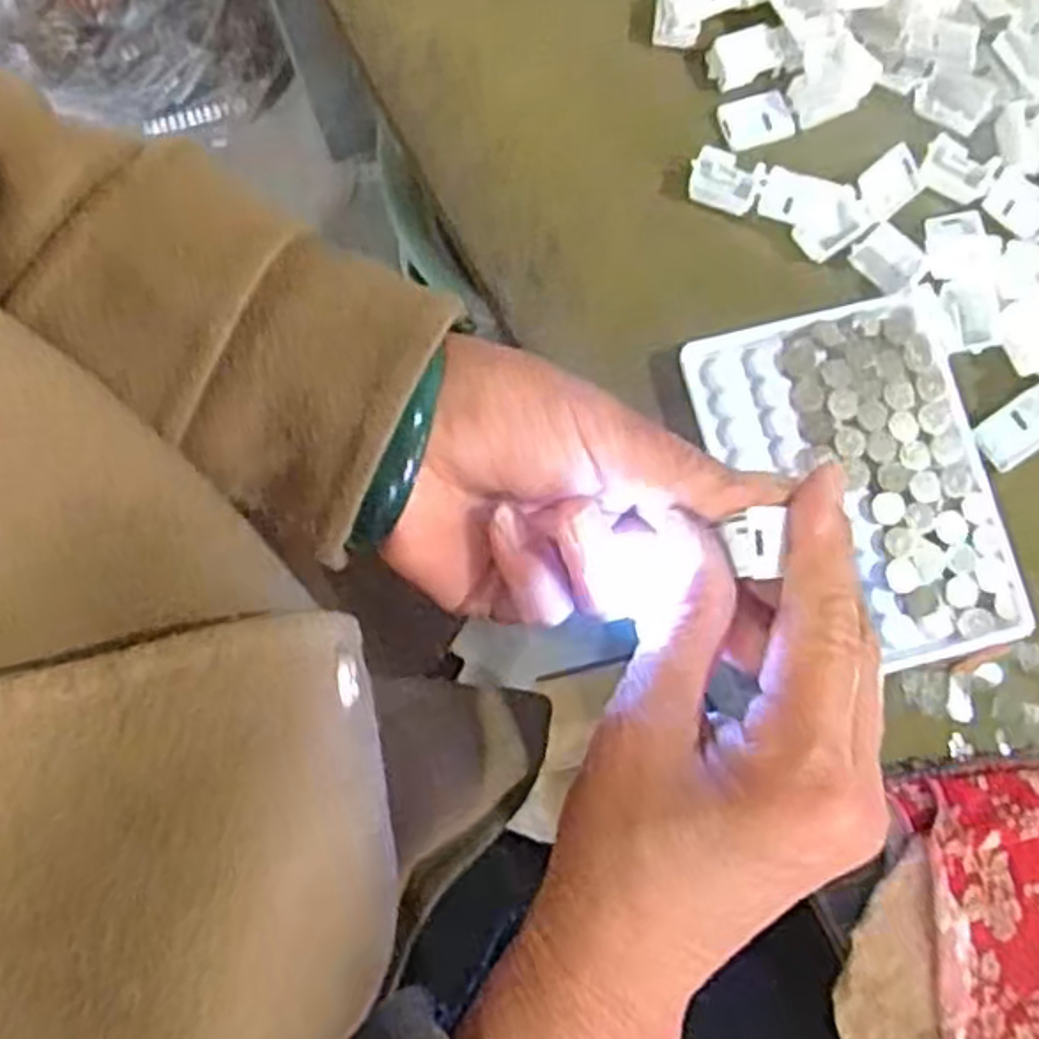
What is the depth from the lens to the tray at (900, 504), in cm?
36.3
